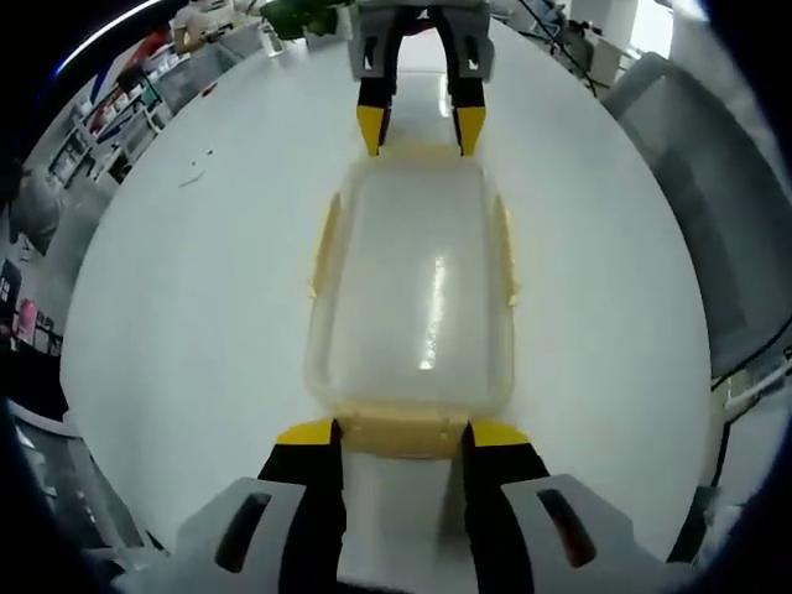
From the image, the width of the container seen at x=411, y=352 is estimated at 0.12 meters.
